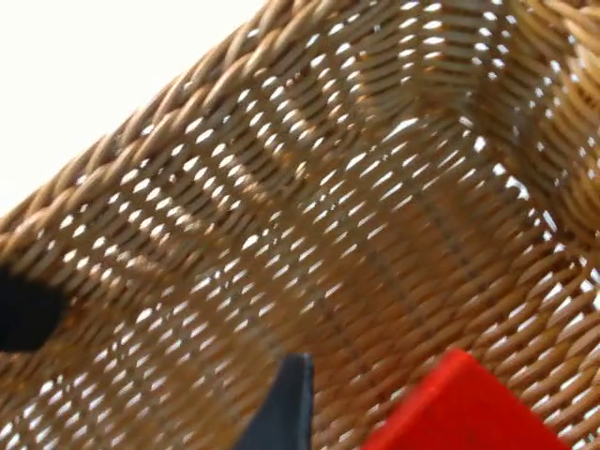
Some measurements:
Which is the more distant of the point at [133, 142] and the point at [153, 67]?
the point at [153, 67]
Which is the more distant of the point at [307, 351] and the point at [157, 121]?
the point at [307, 351]
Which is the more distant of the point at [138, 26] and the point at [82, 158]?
the point at [138, 26]
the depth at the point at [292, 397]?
around 9.7 cm
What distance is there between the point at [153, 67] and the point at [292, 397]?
around 38.4 cm
